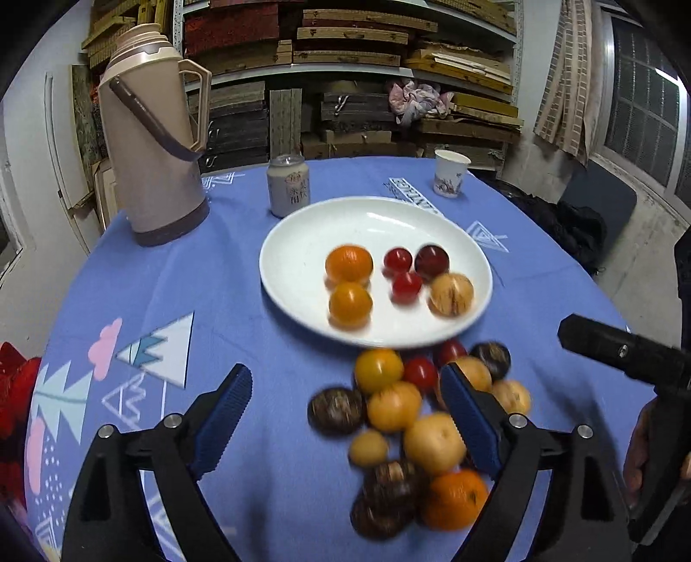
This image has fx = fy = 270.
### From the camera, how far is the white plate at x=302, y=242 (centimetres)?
Estimated at 32.6 cm.

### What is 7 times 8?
It's 56

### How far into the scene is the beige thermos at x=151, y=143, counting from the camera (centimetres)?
25.1 cm or so.

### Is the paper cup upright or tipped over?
The paper cup is standing upright.

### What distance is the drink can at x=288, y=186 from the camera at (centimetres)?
About 35.7 cm.

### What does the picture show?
A black gripper reaches over a blue patterned tablecloth with a pile of fruit, a white plate holding more fruit, a beige thermos, a can and a paper cup.

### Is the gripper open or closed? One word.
Open

